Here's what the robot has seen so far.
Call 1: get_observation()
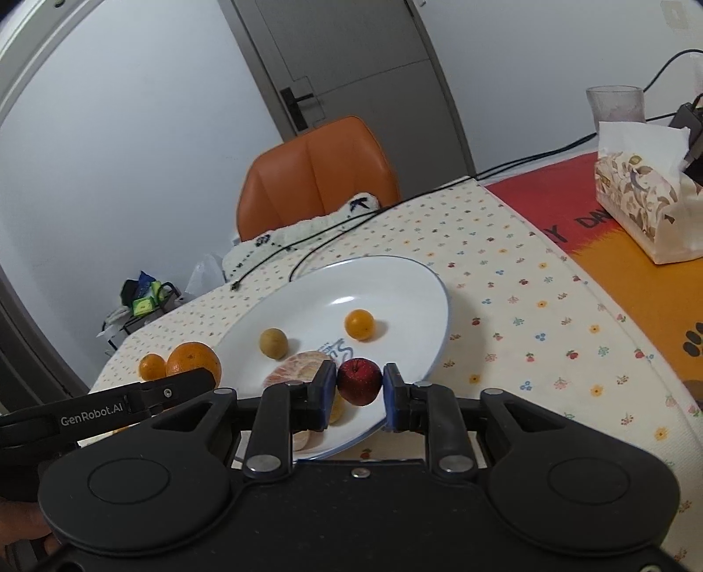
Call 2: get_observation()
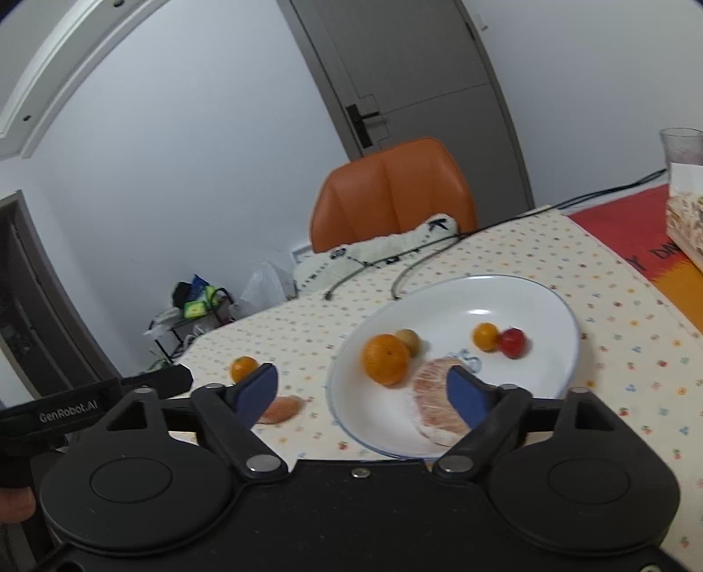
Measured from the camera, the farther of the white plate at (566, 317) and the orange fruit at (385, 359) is the orange fruit.
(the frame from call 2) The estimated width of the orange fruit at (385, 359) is 45 mm.
